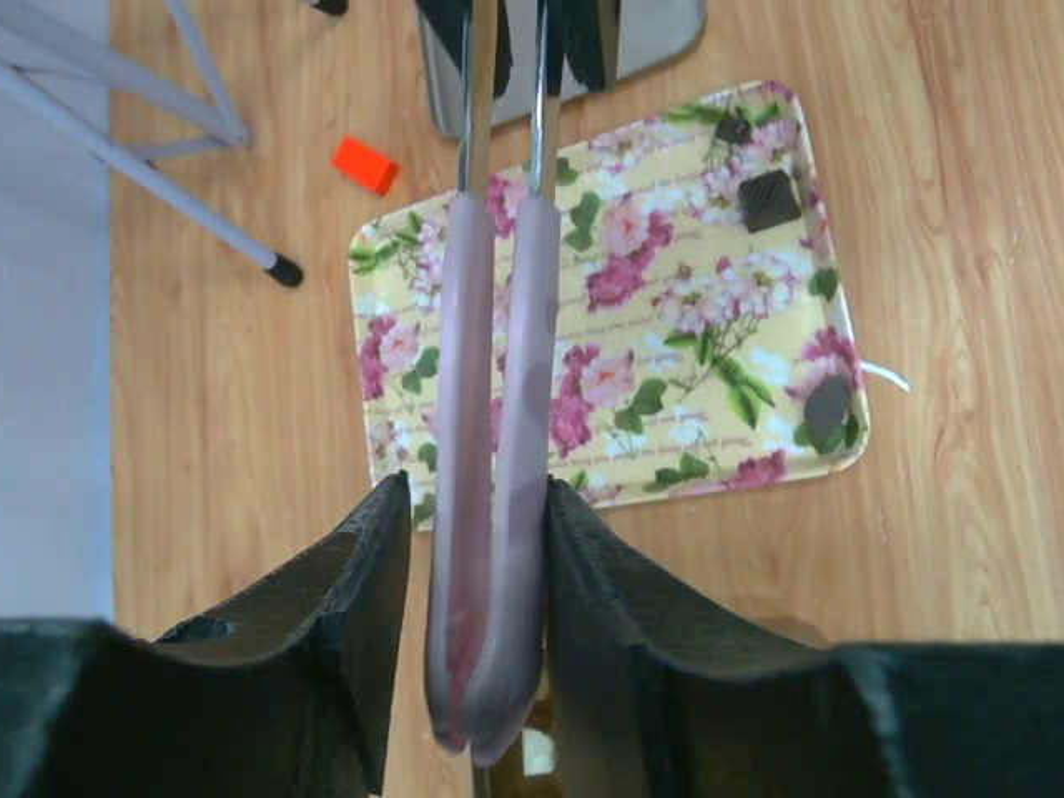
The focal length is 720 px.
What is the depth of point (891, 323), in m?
0.359
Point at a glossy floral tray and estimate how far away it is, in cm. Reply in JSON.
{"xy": [705, 320], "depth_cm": 39.8}
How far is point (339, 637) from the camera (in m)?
0.071
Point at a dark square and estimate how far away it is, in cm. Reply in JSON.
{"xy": [765, 192], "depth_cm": 37.6}
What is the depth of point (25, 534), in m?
0.569
